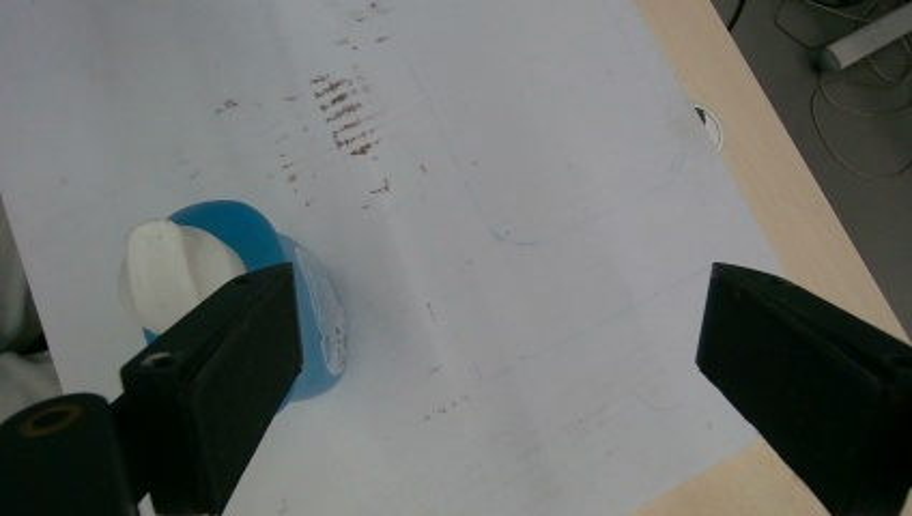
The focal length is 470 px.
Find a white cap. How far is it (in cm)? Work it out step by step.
Position in the image: (181, 263)
Endpoints: (123, 299), (210, 235)
Size in pixels = √((210 − 123)² + (299 − 235)²) = 108 px
Physical size ≈ 2.9 cm
Depth = focal length × physical size / size in pixels = 470 × 2.9 / 108 = 12.6 cm
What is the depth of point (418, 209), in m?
0.344
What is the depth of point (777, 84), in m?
1.435
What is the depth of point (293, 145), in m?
0.344
